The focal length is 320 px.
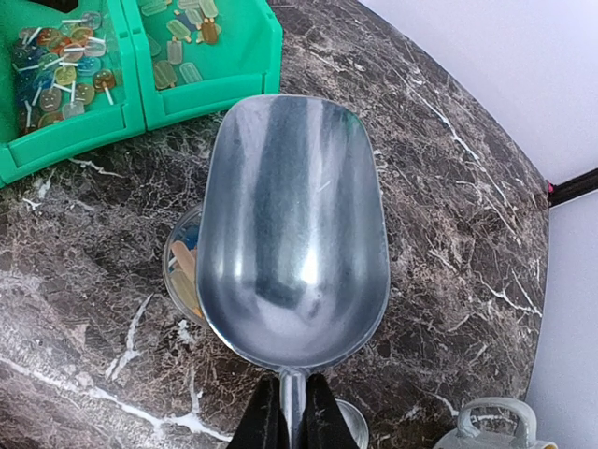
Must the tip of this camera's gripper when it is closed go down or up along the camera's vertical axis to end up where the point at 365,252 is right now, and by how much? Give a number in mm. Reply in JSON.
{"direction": "up", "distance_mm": 43}

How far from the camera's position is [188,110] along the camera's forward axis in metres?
0.231

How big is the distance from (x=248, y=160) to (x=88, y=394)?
204mm

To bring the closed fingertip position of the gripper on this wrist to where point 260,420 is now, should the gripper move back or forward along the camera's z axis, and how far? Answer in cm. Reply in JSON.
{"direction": "back", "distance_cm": 2.7}

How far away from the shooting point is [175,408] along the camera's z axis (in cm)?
19.7

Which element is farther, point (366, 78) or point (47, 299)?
point (366, 78)

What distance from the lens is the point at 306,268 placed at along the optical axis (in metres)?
0.099

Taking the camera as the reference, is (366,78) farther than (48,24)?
Yes

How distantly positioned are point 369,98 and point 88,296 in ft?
1.167

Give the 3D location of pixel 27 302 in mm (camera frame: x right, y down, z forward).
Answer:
(-194, 57, 177)

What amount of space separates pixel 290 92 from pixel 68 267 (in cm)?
26.6

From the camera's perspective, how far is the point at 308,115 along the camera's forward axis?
120mm

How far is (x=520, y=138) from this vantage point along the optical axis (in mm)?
508

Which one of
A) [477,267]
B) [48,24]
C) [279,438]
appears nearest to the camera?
[279,438]

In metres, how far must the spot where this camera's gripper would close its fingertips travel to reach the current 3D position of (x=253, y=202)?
0.062

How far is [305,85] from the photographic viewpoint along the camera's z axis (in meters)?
0.327

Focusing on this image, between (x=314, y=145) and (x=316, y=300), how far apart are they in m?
0.056

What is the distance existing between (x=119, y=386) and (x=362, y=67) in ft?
1.402

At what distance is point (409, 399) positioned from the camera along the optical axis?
0.870 feet

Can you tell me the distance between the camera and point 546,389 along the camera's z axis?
1.153 feet

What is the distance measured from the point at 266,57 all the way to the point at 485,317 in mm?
376

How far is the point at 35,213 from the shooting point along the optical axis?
0.196 meters

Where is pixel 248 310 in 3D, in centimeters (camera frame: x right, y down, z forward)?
(-1.3, 2.5, 9.3)

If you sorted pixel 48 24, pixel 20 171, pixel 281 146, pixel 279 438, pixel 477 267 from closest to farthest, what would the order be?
pixel 279 438, pixel 281 146, pixel 20 171, pixel 48 24, pixel 477 267

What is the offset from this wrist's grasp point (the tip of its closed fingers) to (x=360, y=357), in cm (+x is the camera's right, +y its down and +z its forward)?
(6.1, 6.4, 16.7)

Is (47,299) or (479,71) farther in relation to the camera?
(479,71)

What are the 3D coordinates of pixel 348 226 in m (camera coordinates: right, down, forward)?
(0.020, 0.001, 0.105)
